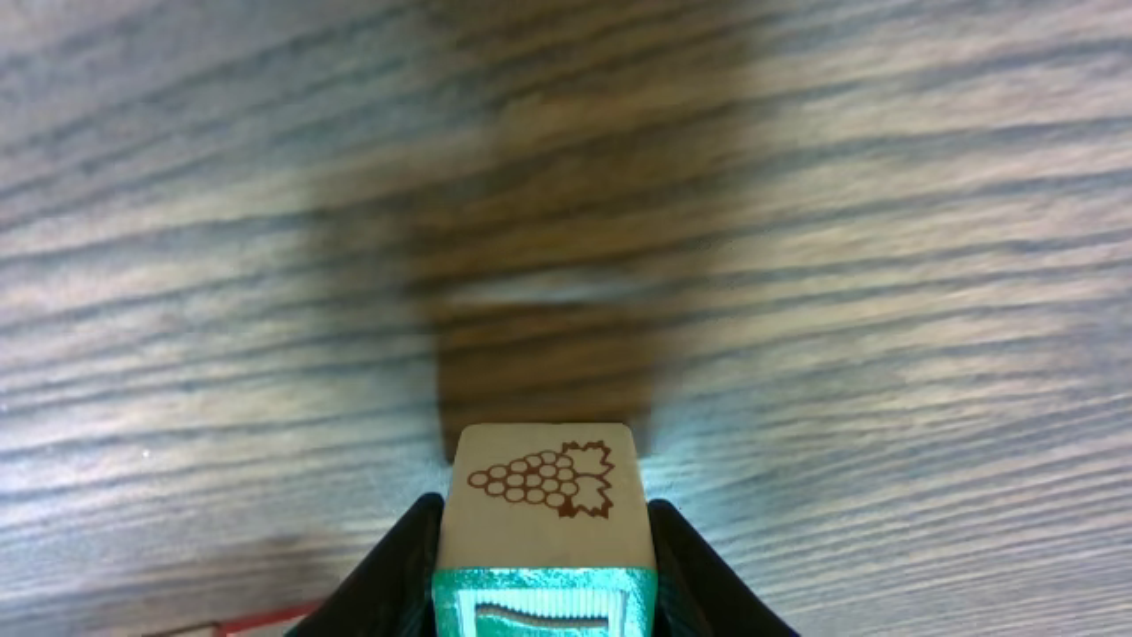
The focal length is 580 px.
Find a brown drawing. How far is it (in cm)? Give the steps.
Location: (556, 478)
Edges: (469, 479), (604, 479)
Apparent size = 604 − 469 = 135 px
Physical size ≈ 2.1 cm
Distance = focal length × physical size ÷ apparent size = 580 × 2.1 ÷ 135 = 9.0 cm
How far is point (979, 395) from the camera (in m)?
0.100
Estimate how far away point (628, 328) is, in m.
0.092
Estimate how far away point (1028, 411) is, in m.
0.102
